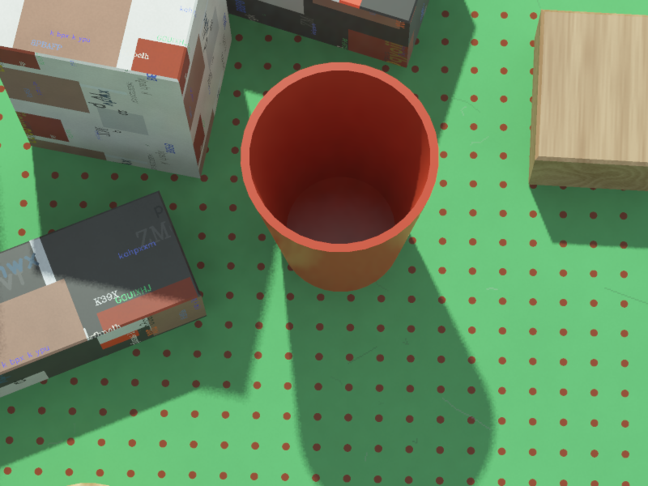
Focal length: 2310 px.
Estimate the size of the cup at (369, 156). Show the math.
True size ≈ 6.9 cm
Opposite edges: (262, 219), (431, 120)
Apparent size = √((431 - 262)² + (219 - 120)²) = 196 px
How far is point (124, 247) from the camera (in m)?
0.871
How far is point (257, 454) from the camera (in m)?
0.886
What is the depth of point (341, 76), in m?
0.821
